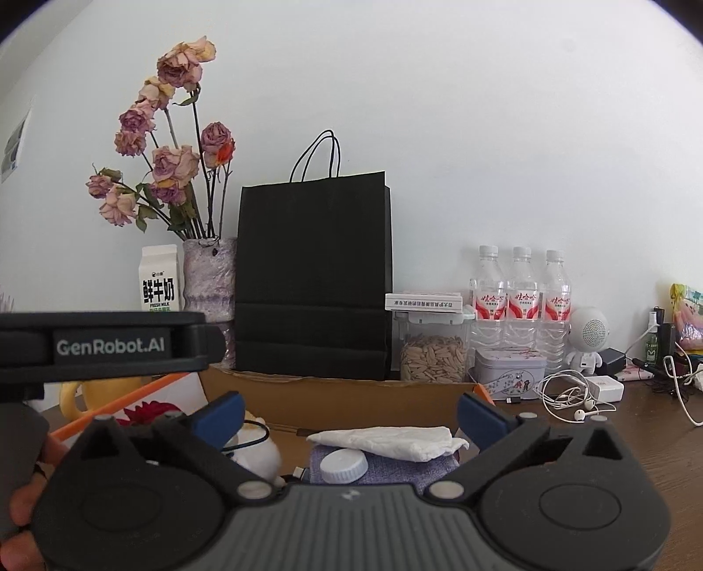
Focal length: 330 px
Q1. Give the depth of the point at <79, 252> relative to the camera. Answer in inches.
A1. I'd say 29.4 inches.

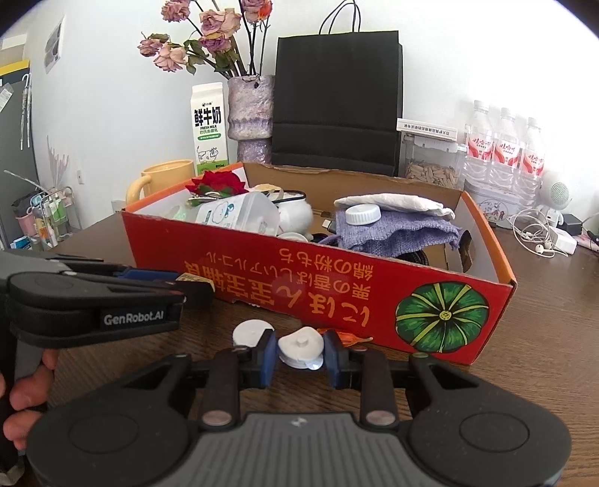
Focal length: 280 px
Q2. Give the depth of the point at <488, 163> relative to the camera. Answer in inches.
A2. I'd say 16.8 inches.

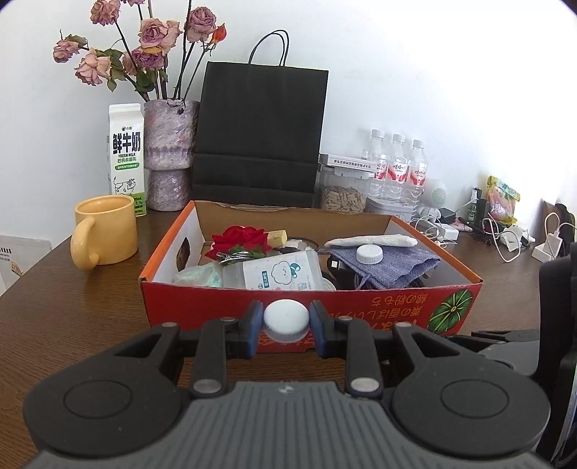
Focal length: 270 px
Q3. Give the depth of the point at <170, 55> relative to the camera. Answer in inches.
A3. I'd say 19.0 inches.

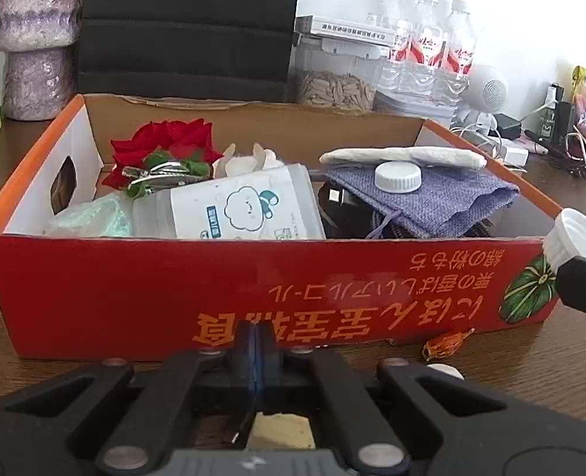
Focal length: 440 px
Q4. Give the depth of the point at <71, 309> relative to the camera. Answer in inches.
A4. I'd say 6.3 inches.

